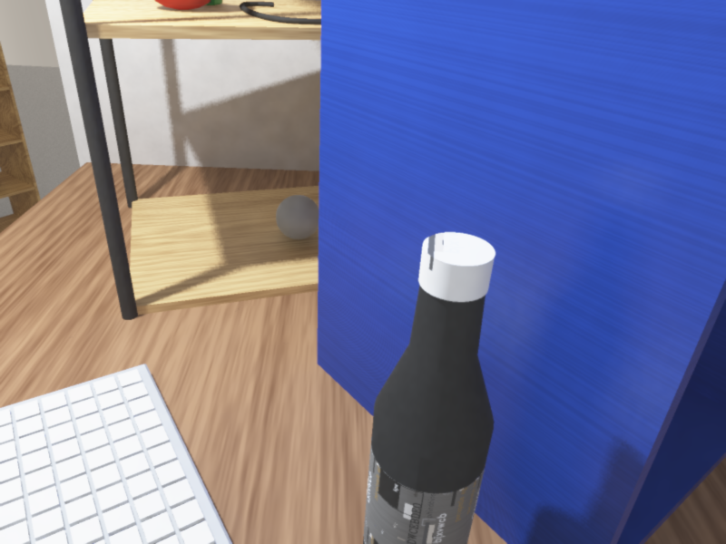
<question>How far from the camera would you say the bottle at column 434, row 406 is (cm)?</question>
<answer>25.0</answer>
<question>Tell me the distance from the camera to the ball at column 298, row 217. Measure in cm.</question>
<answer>68.4</answer>
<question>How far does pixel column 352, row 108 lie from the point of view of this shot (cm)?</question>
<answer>37.5</answer>
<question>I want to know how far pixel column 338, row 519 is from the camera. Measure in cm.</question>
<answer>38.0</answer>
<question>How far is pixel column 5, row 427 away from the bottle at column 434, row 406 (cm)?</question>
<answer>34.4</answer>
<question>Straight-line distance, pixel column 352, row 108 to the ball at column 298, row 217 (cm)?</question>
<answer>32.0</answer>
